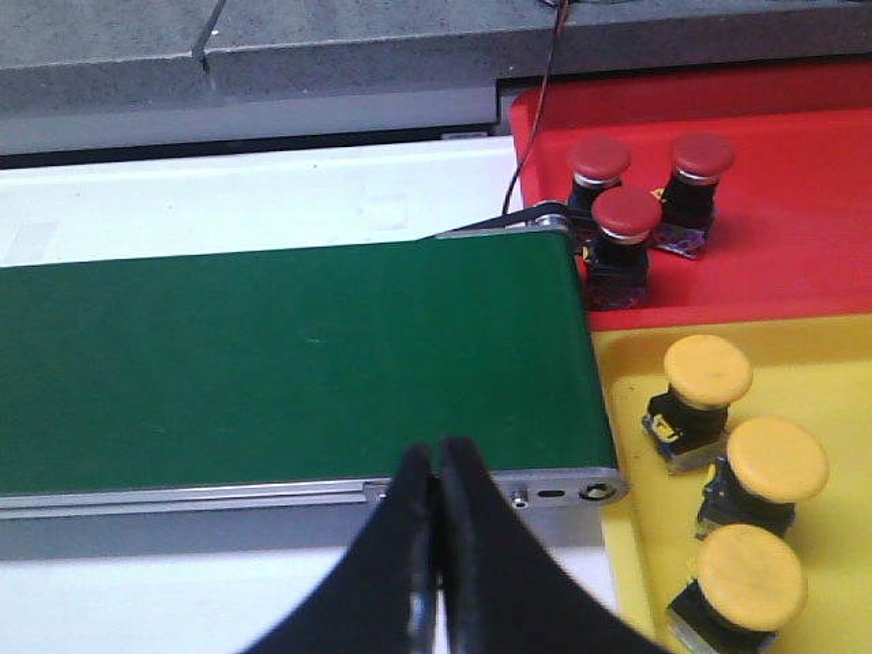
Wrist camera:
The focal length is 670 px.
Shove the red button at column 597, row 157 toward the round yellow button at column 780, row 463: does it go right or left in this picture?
right
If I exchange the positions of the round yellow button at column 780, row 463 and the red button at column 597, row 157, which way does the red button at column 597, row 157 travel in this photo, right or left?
right
